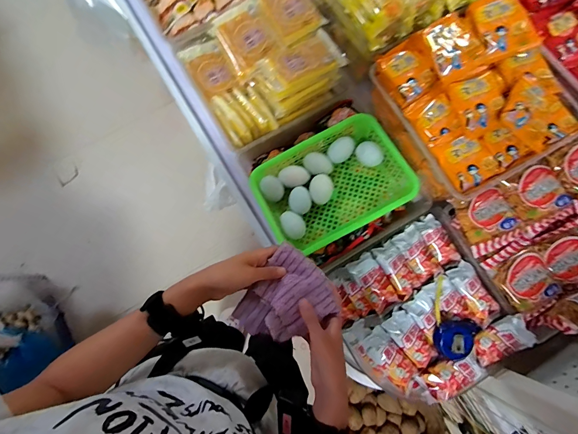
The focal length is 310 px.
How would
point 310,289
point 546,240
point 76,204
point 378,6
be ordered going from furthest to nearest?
point 76,204, point 546,240, point 378,6, point 310,289

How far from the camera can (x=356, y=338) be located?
23.94 inches

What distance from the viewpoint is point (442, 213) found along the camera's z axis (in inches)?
24.53

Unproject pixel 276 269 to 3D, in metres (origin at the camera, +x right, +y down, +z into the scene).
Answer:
(-0.017, 0.073, 0.430)

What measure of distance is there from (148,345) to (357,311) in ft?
1.289

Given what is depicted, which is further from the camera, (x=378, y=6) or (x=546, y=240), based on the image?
(x=546, y=240)

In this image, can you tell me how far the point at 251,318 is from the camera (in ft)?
1.388

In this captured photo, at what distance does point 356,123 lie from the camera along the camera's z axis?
0.629 m

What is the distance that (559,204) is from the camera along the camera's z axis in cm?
57.1

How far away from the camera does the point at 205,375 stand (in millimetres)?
442

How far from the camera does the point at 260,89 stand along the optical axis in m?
0.690

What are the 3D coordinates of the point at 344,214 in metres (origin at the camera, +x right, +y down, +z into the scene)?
(0.112, -0.005, 0.620)

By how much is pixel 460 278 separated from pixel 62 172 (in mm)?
1702

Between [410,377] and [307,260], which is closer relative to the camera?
[307,260]

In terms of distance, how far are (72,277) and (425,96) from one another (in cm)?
155.8

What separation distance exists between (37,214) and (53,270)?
30.2 cm

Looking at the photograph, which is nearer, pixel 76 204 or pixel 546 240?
pixel 546 240

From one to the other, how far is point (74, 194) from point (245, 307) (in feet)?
4.654

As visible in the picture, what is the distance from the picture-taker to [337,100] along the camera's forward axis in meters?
0.675

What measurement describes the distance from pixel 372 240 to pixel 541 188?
1.043 ft

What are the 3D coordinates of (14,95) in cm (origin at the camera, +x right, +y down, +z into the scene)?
(-139.1, -61.5, 156.2)

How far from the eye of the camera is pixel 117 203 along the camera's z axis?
4.731 feet

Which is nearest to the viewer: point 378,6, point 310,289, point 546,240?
point 310,289
